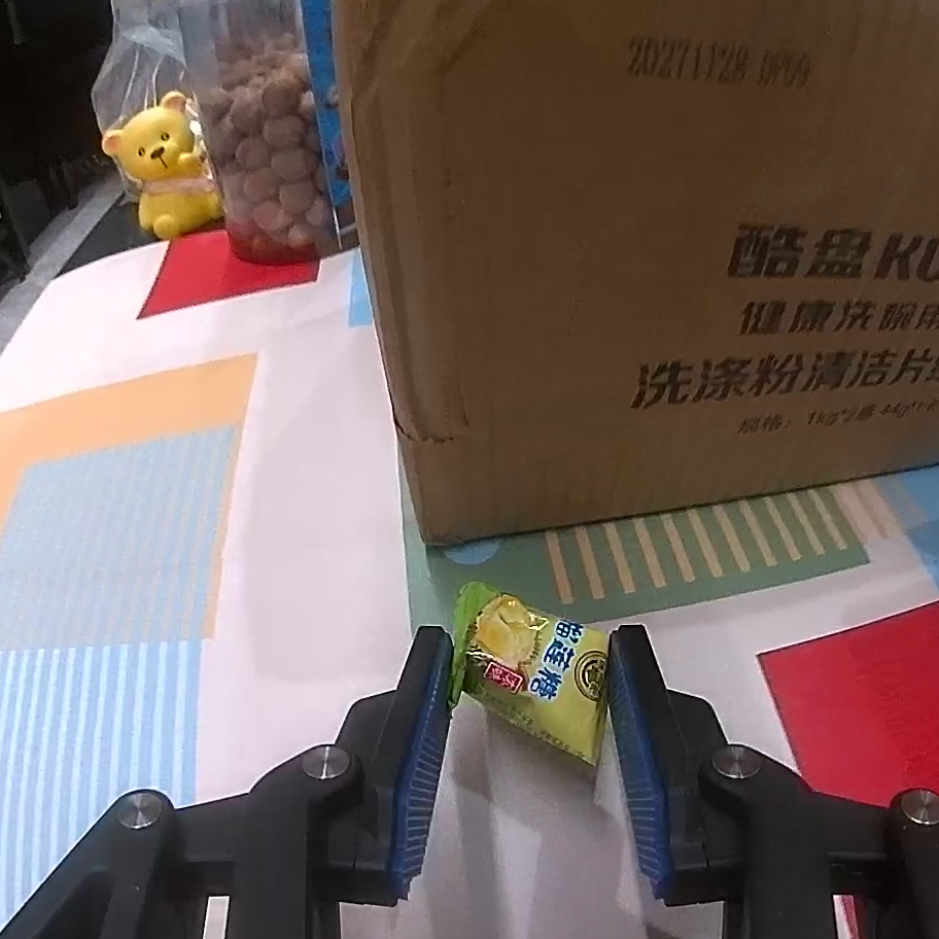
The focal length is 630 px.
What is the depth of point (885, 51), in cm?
8.3
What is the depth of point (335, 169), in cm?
25.3
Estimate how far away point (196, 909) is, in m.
0.061
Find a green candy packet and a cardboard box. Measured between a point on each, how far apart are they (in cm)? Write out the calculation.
Green candy packet: at (533, 668), depth ≈ 11.1 cm
Cardboard box: at (710, 213), depth ≈ 10.7 cm
Offset in the image plane ≈ 9.0 cm
Depth offset = 11.1 - 10.7 = 0.4 cm
Distance = √(offset in the image plane² + depth offset²) = √(9.0² + 0.4²) = 9.0 cm
